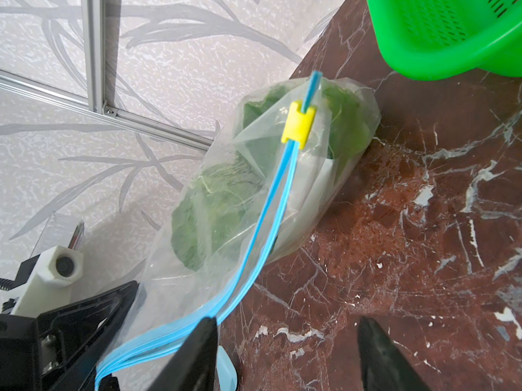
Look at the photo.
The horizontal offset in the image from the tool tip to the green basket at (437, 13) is 12.9 cm right.
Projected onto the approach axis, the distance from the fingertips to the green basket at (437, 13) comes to 20.2 cm.
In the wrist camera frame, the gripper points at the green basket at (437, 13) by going up.
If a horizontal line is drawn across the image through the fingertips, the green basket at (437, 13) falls above it.
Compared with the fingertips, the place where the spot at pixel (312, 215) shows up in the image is higher.
